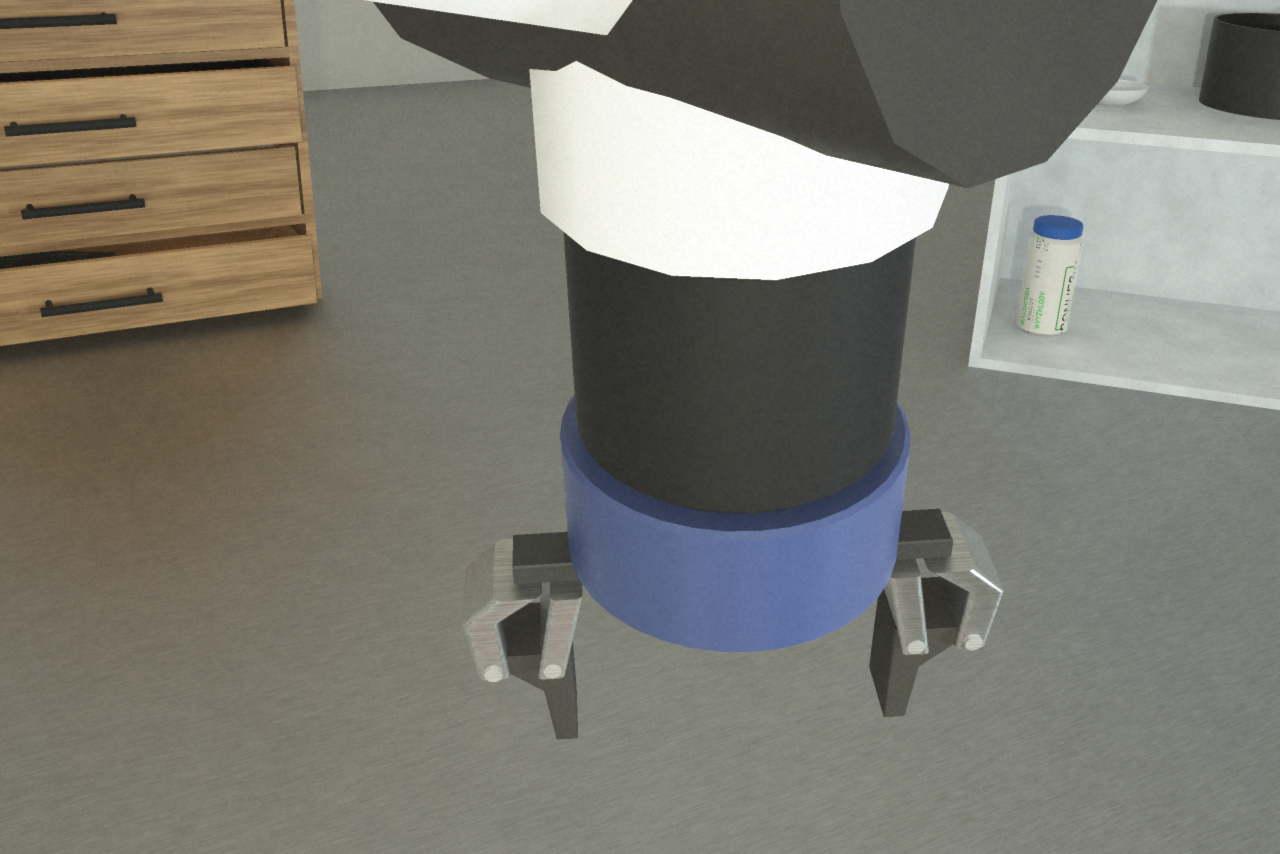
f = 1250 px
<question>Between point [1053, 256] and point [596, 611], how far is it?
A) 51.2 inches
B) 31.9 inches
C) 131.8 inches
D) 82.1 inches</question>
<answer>B) 31.9 inches</answer>
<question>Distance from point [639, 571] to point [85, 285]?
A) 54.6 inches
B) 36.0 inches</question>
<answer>A) 54.6 inches</answer>
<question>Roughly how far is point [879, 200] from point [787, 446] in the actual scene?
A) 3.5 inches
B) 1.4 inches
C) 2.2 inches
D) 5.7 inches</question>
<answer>C) 2.2 inches</answer>
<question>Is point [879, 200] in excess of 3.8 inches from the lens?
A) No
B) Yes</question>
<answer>B) Yes</answer>
